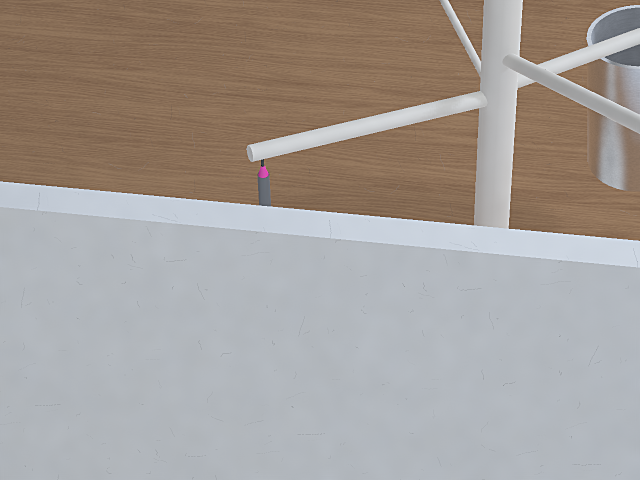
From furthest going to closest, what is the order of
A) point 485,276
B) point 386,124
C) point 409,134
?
1. point 409,134
2. point 386,124
3. point 485,276

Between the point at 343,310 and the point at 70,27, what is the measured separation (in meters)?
0.704

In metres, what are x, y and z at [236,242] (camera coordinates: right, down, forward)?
(-0.043, 0.001, 0.927)

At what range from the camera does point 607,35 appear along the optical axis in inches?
49.21

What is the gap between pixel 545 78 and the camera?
43.26 inches

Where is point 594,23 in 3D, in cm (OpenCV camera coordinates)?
(18.9, -14.9, 123.3)

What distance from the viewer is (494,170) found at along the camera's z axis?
3.966 ft

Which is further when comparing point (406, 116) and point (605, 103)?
point (406, 116)

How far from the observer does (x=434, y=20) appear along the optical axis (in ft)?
5.147

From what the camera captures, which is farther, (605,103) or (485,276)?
(605,103)

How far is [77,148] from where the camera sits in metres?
1.447

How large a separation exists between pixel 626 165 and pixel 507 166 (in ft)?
0.315

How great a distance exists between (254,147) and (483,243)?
0.825ft

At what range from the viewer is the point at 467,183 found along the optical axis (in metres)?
1.404

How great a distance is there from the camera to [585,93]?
105.9cm

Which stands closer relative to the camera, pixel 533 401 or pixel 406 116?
pixel 533 401

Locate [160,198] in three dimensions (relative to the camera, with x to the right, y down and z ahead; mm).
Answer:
(-84, -22, 941)

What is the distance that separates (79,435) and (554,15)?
69.6 centimetres

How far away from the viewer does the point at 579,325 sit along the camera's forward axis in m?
0.926

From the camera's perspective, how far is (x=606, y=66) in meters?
1.203

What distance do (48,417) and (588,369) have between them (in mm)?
318

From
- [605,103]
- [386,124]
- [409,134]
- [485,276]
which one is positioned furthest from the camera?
[409,134]
